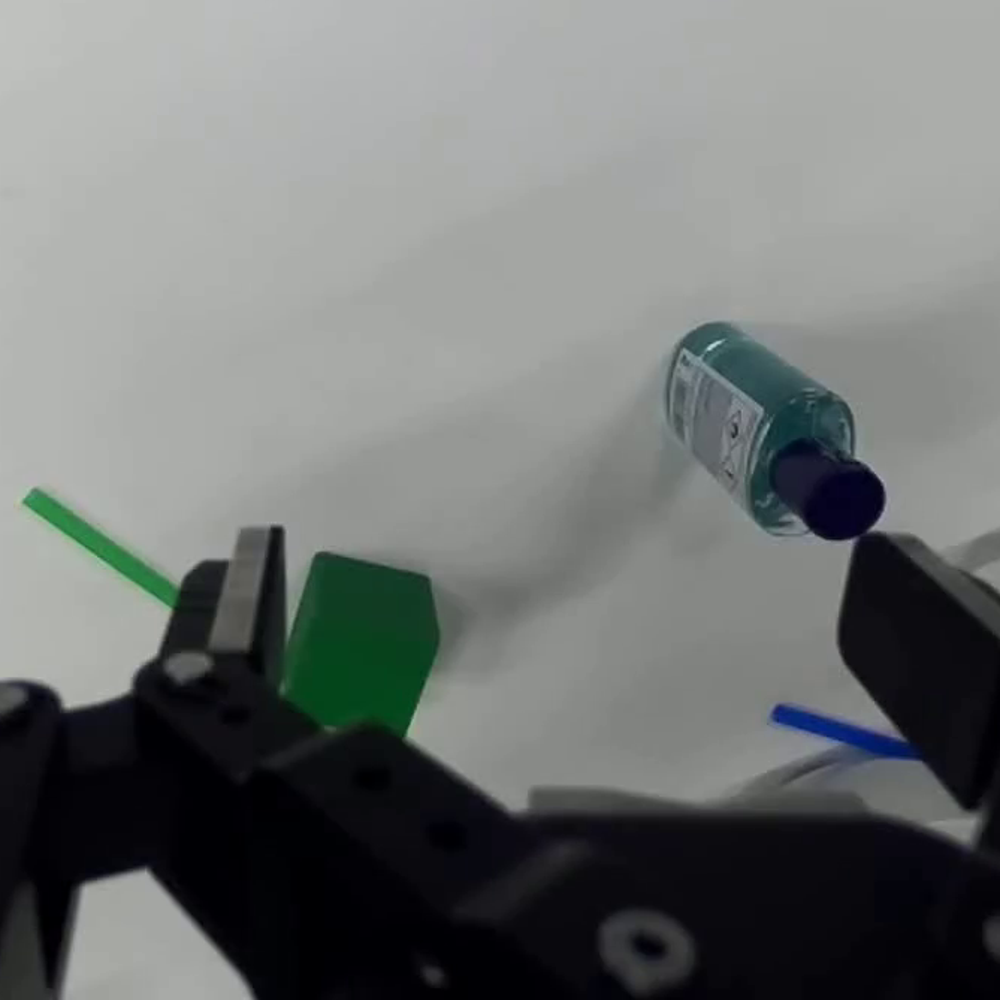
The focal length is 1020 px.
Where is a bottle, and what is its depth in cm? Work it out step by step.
Pixel: (761, 422)
Endpoints: (721, 485), (823, 387)
Span in pixels = √((823 − 721)² + (485 − 387)²) = 141 px
Actual span ≈ 4.6 cm
Distance from the camera = focal length × actual span / span in pixels = 1020 × 4.6 / 141 = 33.3 cm
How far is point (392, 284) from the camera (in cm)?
37.9
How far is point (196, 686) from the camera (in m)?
0.111
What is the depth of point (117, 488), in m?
0.405
